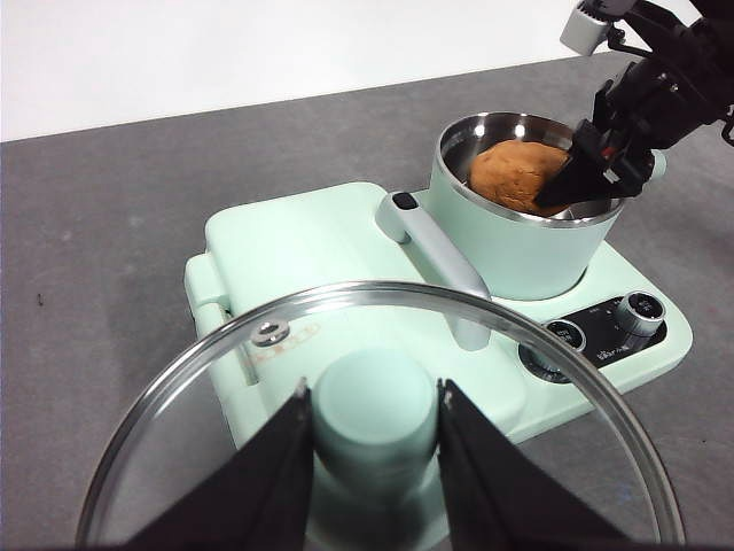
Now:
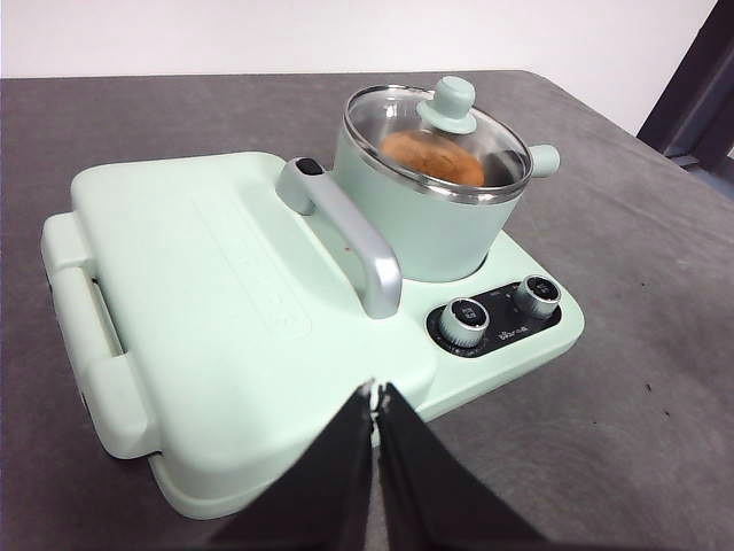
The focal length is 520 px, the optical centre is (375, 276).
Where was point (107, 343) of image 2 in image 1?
[243, 373]
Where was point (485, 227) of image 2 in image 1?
[582, 246]
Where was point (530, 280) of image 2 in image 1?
[631, 297]
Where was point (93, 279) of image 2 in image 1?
[226, 310]
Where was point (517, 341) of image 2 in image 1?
[618, 361]
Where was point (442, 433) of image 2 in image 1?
[535, 451]
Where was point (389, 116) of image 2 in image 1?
[480, 135]
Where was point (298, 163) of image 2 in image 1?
[395, 198]
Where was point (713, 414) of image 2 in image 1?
out of view
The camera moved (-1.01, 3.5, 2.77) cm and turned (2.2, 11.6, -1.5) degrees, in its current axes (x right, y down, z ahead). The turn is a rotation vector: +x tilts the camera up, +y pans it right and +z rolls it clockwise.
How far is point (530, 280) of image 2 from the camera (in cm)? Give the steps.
Match in image 1: (631, 297)
Lens distortion: small
Corrected for the turn = (631, 297) rotated by (-2.2, -11.6, 1.5) degrees = (510, 320)
Parallax in y = 320 - 280 = 40 px
Pixels from centre = 320 - 276 = 44 px
Depth = (focal length * move down - pixels from centre * move ahead) / parallax = (520 * 3.5 - 44 * 2.77) / 40 = (1820 - 121.88) / 40 = 1698.12 / 40 = 42.5 cm
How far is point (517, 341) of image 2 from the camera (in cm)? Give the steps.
Match in image 1: (618, 361)
Lens distortion: small
Corrected for the turn = (618, 361) rotated by (-2.2, -11.6, 1.5) degrees = (498, 380)
Parallax in y = 380 - 341 = 39 px
Pixels from centre = 380 - 276 = 104 px
Depth = (focal length * move down - pixels from centre * move ahead) / parallax = (520 * 3.5 - 104 * 2.77) / 39 = (1820 - 288.08) / 39 = 1531.92 / 39 = 39.3 cm
